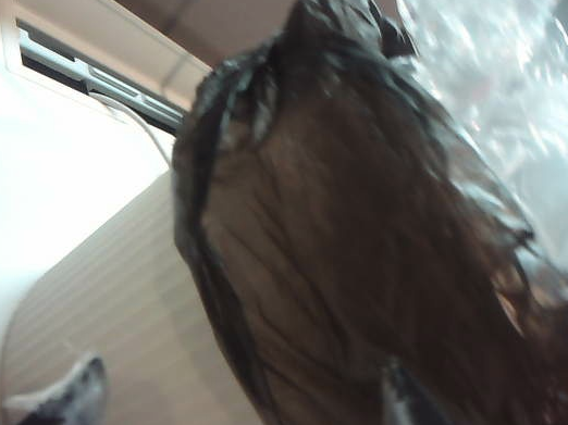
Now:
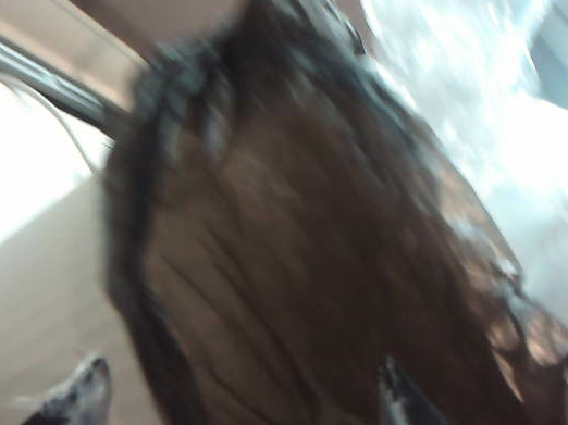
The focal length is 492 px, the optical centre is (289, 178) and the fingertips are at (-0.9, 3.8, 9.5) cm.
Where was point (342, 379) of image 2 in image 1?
[367, 318]
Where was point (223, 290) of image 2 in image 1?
[269, 247]
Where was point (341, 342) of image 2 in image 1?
[365, 287]
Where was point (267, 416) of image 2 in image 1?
[308, 353]
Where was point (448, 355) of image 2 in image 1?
[456, 296]
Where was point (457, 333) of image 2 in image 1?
[463, 277]
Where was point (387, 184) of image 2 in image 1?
[401, 155]
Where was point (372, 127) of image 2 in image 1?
[389, 110]
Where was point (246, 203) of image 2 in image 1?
[284, 176]
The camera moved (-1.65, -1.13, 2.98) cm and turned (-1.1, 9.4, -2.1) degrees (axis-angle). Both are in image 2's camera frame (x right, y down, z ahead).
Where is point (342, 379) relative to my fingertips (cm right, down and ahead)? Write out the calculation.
Same point in image 1: (367, 318)
Lens distortion: small
With the camera's turn undone = (367, 318) rotated by (1.1, -9.4, 2.1) degrees = (281, 308)
Parallax in y = 308 - 379 = -71 px
Pixels from centre = 308 - 178 = 130 px
Depth = (focal length * move down - pixels from centre * move ahead) / parallax = (492 * (-1.13) - 130 * 2.98) / (-71) = (-555.96 - 387.4) / (-71) = -943.36 / (-71) = 13.3 cm
Right of the camera = (x - centre x) * depth / focal length = (342 - 289) * 13.3 / 492 = 1.4 cm
Down from the camera = (y - centre y) * depth / focal length = (379 - 178) * 13.3 / 492 = 5.4 cm
Offset = (right, down, depth) - fingertips = (1.4, 5.4, 13.3) - (-0.9, 3.8, 9.5) = (2.3, 1.6, 3.8) cm
Would the fingertips close on that exact spot? no
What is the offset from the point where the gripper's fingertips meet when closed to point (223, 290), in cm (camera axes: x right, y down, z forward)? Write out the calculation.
Same point in image 1: (269, 247)
Lens distortion: small
With the camera's turn undone = (269, 247) rotated by (1.1, -9.4, 2.1) degrees = (185, 236)
Parallax in y = 236 - 290 = -54 px
Pixels from centre = 236 - 178 = 58 px
Depth = (focal length * move down - pixels from centre * move ahead) / parallax = (492 * (-1.13) - 58 * 2.98) / (-54) = (-555.96 - 172.84) / (-54) = -728.8 / (-54) = 13.5 cm
Right of the camera = (x - centre x) * depth / focal length = (223 - 289) * 13.5 / 492 = -1.8 cm
Down from the camera = (y - centre y) * depth / focal length = (290 - 178) * 13.5 / 492 = 3.1 cm
Offset = (right, down, depth) - fingertips = (-1.8, 3.1, 13.5) - (-0.9, 3.8, 9.5) = (-0.9, -0.7, 4.0) cm
Would the fingertips close on that exact spot? no
